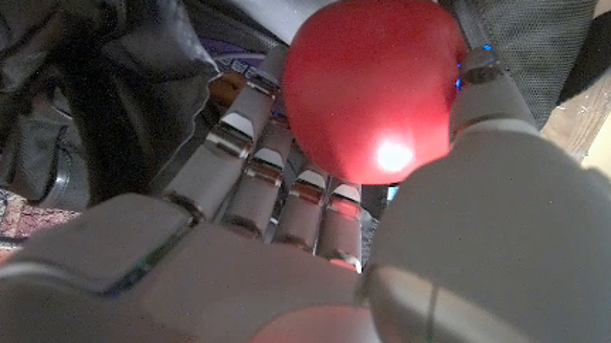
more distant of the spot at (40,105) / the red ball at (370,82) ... The spot at (40,105).
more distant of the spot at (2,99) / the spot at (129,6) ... The spot at (2,99).
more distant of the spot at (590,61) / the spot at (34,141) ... The spot at (34,141).
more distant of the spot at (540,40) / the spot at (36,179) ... The spot at (36,179).
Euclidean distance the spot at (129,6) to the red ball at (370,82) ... 110 millimeters.
